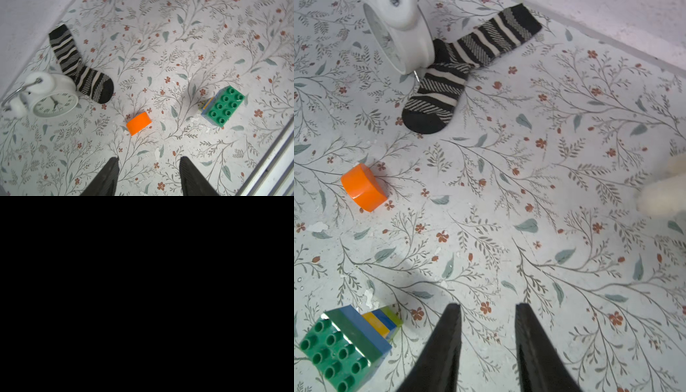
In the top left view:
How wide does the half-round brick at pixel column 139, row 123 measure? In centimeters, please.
3.4
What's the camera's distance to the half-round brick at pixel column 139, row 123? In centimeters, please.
28.6
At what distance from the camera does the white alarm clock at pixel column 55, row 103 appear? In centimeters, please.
29.0
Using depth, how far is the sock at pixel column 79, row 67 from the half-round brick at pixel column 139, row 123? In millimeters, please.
249
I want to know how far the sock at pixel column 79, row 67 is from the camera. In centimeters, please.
35.3
